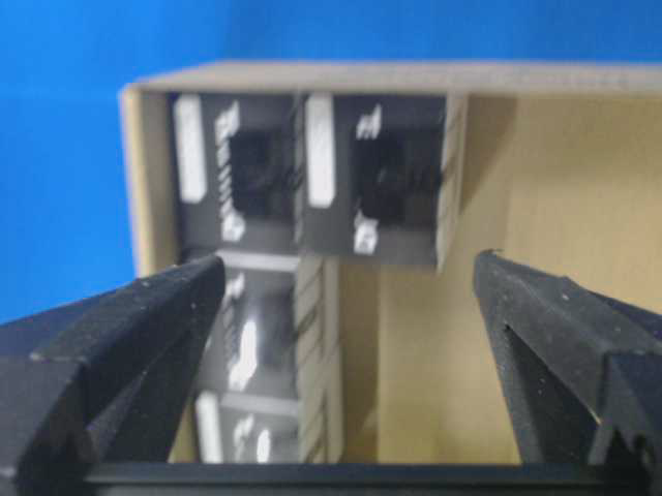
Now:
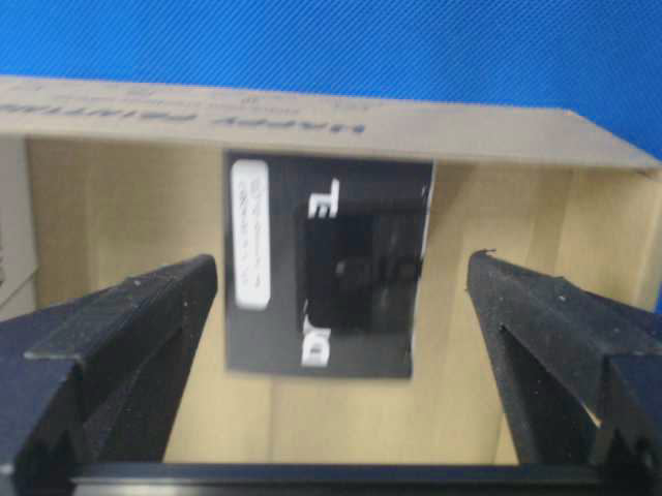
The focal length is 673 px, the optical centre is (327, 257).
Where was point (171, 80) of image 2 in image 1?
[456, 61]
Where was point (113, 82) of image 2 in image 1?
[411, 65]
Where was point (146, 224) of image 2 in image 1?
hidden
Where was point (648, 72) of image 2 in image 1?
out of view
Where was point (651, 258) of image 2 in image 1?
out of view
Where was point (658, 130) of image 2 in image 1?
out of view
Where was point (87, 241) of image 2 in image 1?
hidden
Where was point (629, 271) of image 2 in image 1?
out of view
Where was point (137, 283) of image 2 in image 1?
on the gripper
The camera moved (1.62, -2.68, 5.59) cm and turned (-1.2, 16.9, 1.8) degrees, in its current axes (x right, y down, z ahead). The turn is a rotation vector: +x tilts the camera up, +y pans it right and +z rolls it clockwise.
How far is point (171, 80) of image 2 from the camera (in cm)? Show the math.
In image 1: (456, 61)
Lens distortion: small
Without the rotation = (456, 61) rotated by (1.2, -16.9, -1.8) degrees = (249, 47)
Shift in x = 249 - 171 = 78 px
Pixels from centre = 249 - 327 = -78 px
Depth = (focal length * move right - pixels from centre * move ahead) / shift = (673 * 1.62 - (-78) * 5.59) / 78 = (1090.26 - (-436.02)) / 78 = 1526.28 / 78 = 19.6 cm
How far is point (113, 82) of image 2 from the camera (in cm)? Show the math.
In image 1: (411, 65)
Lens distortion: small
Without the rotation = (411, 65) rotated by (1.2, -16.9, -1.8) degrees = (204, 48)
Shift in x = 204 - 113 = 91 px
Pixels from centre = 204 - 327 = -123 px
Depth = (focal length * move right - pixels from centre * move ahead) / shift = (673 * 1.62 - (-123) * 5.59) / 91 = (1090.26 - (-687.57)) / 91 = 1777.83 / 91 = 19.5 cm
